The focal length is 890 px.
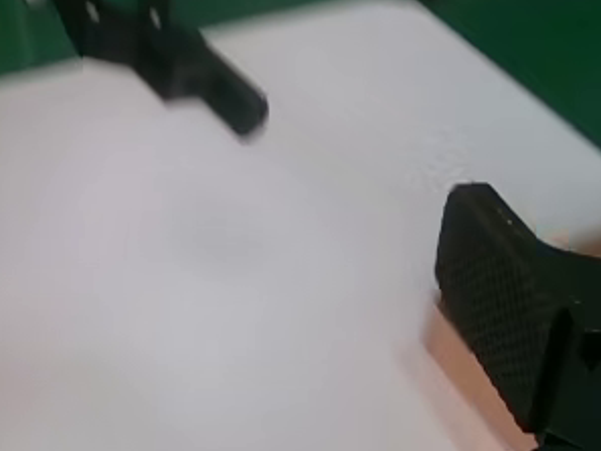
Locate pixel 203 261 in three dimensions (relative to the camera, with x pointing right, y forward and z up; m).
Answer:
(-0.076, 0.678, -0.028)

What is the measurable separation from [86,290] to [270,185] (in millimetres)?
188

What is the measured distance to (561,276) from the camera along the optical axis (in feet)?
0.424

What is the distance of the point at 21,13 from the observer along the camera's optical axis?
89.65 inches

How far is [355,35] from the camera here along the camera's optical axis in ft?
3.079

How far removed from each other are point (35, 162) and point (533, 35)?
170.6 centimetres

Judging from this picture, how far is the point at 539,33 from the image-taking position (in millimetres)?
2228

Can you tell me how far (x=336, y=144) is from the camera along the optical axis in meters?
0.801

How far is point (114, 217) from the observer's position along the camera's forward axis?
0.702 m

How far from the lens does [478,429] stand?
1.990ft

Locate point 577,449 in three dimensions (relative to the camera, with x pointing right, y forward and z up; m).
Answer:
(0.026, 0.093, -0.021)

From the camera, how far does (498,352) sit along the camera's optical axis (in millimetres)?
139

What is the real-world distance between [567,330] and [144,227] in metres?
0.597

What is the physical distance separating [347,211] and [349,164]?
59 millimetres

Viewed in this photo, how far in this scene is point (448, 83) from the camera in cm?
88.4

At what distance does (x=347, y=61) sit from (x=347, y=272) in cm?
28.6

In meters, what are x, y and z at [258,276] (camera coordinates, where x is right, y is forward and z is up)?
(-0.034, 0.673, -0.037)

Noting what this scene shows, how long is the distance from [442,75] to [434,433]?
407mm
